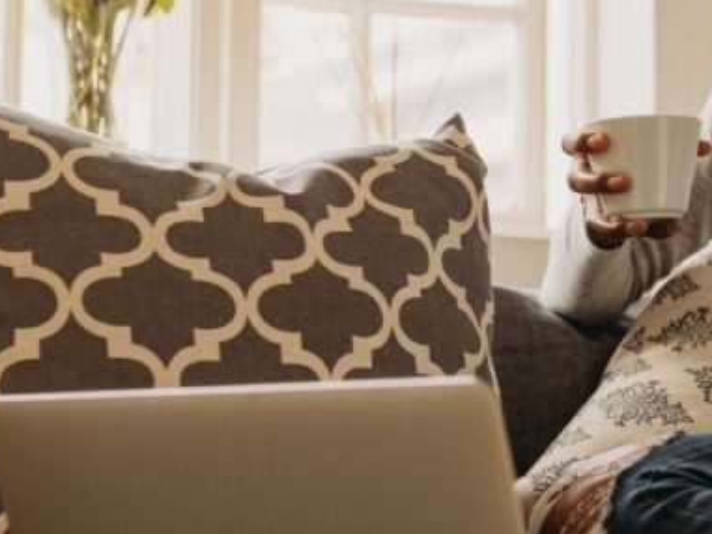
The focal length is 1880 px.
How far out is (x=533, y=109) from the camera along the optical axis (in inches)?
120

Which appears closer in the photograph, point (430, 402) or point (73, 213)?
point (430, 402)

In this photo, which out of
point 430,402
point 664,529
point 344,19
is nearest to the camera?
point 430,402

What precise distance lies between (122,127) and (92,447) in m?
1.69

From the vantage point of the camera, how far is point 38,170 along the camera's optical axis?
152 cm

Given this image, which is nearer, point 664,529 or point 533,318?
point 664,529

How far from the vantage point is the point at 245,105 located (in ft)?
9.20

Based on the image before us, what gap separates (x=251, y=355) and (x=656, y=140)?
0.38m

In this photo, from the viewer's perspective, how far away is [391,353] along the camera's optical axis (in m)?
1.57

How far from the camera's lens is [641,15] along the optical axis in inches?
119

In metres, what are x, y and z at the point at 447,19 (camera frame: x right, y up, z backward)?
(0.15, 0.40, -3.05)

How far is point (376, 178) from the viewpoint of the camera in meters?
1.65

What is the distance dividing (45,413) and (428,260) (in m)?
0.68

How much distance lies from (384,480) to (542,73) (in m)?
2.24

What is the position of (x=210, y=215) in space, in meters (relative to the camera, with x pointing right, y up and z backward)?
(-0.12, 0.04, -1.55)

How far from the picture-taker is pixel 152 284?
150 cm

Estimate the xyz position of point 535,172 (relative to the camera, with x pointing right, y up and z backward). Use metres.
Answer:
(0.29, 0.15, -3.04)

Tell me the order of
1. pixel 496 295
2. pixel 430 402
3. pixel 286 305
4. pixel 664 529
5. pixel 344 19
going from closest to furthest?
pixel 430 402 → pixel 664 529 → pixel 286 305 → pixel 496 295 → pixel 344 19

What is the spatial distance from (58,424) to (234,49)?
72.5 inches

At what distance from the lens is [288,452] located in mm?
920

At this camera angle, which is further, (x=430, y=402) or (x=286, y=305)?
(x=286, y=305)

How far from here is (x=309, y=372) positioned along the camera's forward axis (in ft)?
5.02

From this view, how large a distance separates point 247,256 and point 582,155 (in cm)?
31
